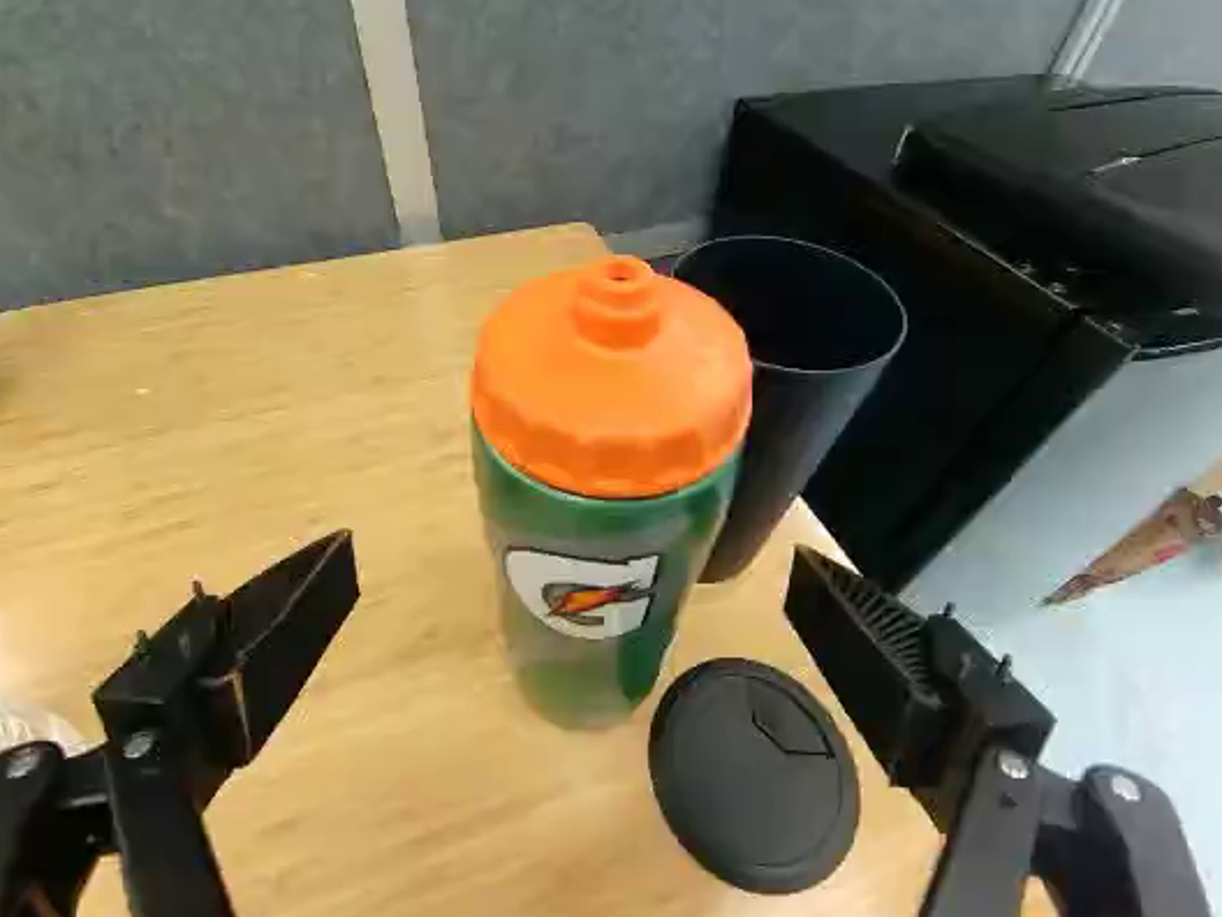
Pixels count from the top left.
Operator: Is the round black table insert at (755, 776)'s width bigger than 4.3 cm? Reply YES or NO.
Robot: YES
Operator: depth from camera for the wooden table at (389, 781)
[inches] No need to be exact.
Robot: The depth is 9 in.
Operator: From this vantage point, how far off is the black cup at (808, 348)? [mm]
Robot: Looks like 253 mm.
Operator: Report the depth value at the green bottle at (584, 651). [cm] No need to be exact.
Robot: Looks like 18 cm.
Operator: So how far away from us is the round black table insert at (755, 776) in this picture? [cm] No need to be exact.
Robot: Somewhere near 24 cm.
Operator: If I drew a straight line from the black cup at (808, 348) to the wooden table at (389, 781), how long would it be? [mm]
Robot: It comes to 264 mm.
